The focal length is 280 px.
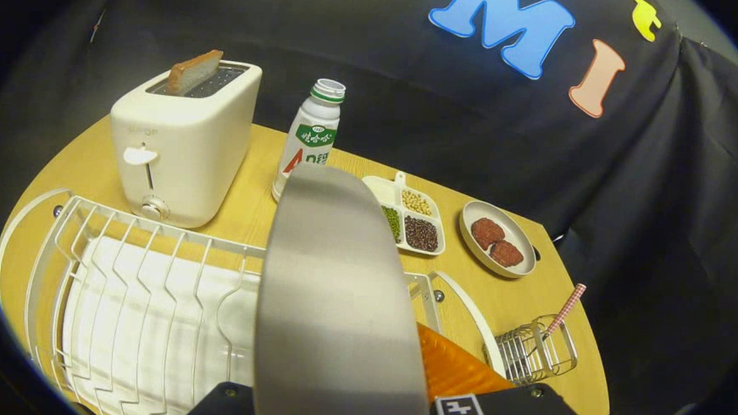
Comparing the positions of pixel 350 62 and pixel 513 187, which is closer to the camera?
pixel 350 62

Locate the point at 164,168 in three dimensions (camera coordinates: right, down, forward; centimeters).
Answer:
(-18.9, -4.3, 20.3)

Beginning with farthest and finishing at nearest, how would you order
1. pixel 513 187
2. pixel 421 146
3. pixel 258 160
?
pixel 513 187
pixel 421 146
pixel 258 160

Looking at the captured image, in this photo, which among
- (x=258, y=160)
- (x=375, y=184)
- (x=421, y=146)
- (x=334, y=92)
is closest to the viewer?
(x=334, y=92)

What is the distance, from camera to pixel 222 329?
20.9 cm

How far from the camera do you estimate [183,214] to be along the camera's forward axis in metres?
0.25

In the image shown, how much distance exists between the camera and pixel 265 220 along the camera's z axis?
1.120 feet

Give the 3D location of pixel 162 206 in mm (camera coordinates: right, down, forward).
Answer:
(-213, -4, 228)

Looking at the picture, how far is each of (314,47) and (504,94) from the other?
0.47m

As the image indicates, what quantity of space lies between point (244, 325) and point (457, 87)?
0.66m

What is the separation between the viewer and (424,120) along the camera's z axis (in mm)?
633

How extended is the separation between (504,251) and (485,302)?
153mm

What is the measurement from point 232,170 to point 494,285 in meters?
0.45

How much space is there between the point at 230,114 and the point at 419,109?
47.4 centimetres

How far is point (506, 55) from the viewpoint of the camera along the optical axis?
1.701 feet

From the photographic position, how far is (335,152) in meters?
0.53

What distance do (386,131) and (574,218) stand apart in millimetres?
783

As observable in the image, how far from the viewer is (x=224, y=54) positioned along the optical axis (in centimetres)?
44.7

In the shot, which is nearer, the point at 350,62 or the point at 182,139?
the point at 182,139

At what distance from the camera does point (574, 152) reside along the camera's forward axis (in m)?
0.71

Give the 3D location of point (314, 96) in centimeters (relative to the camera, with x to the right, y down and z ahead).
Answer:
(-6.0, -13.7, 27.3)

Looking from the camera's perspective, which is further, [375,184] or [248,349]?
[375,184]

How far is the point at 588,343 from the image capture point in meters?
0.38
